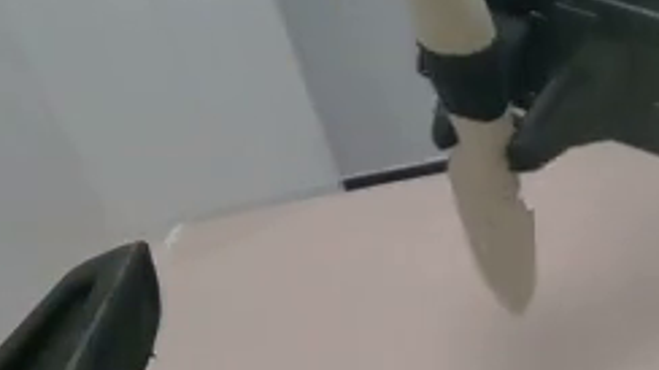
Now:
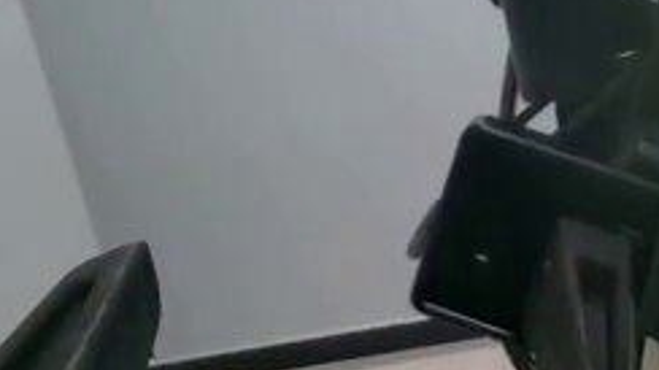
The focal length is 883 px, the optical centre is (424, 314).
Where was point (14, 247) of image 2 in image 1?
[234, 69]
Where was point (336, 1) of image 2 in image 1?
out of view
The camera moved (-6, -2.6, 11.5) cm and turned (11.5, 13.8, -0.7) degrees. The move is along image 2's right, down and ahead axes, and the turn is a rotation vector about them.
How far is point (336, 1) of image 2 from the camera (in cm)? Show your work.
Same point in image 1: out of view, so can't triangulate
Depth ≈ 186.7 cm
